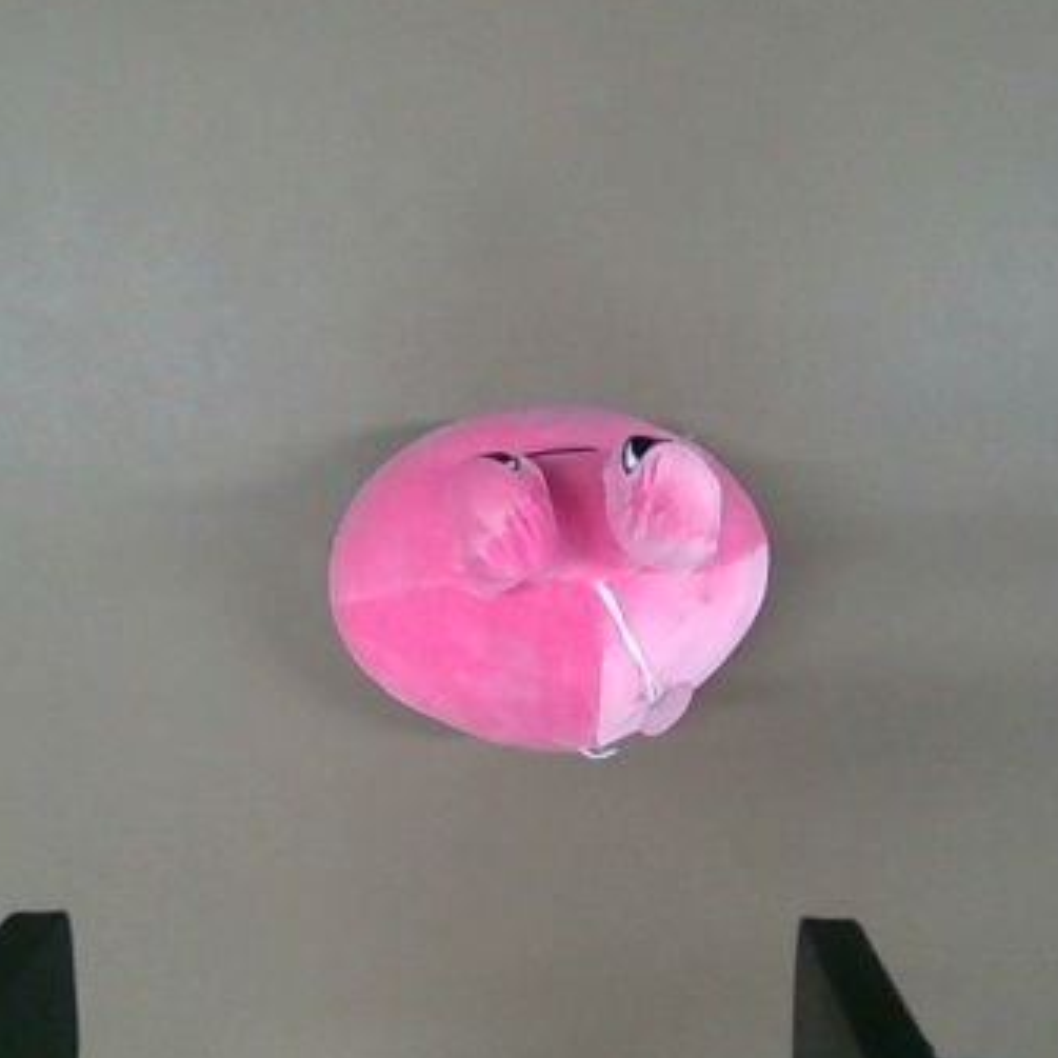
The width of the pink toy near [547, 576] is 0.168 m.
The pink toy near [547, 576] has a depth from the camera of 0.463 m.
